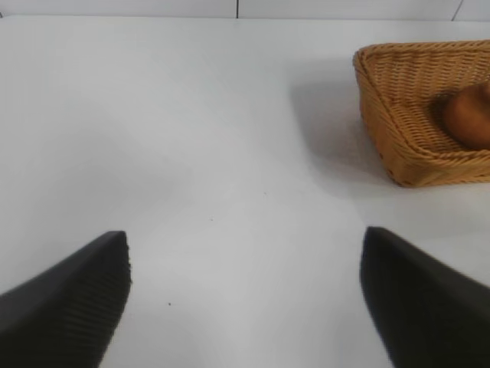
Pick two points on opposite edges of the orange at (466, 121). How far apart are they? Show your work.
Physical span ≈ 7.5 cm
Opposite edges: (466, 87), (466, 145)
Span in the image = 145 - 87 = 58 px
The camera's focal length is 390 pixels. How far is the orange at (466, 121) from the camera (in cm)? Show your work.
Depth = focal length × physical span / span in the image = 390 × 7.5 / 58 = 50.4 cm
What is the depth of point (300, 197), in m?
0.447
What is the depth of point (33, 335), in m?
0.071
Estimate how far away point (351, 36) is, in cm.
66.0
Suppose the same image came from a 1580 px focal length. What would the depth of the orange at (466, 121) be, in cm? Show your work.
Depth = focal length × physical span / span in the image = 1580 × 7.5 / 58 = 204.3 cm
